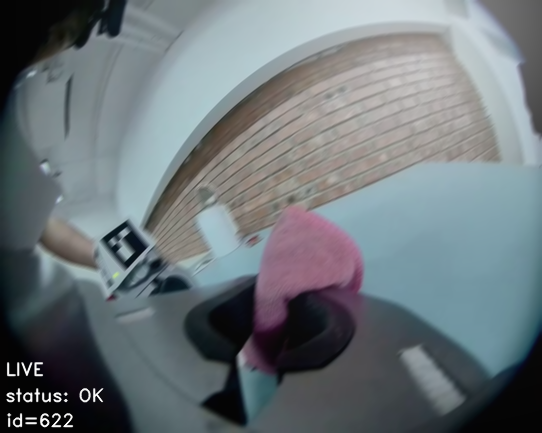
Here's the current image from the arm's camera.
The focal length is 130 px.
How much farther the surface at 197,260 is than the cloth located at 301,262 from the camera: sixty-eight centimetres.
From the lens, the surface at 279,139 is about fifty-five centimetres away.
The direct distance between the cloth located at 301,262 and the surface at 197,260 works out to ninety centimetres.
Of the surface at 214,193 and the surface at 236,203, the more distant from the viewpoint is the surface at 236,203.
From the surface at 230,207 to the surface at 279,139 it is forty-six centimetres.
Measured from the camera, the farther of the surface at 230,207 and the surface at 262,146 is the surface at 230,207.
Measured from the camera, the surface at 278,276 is eight centimetres away.
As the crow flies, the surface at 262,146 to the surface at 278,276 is sixty-two centimetres.
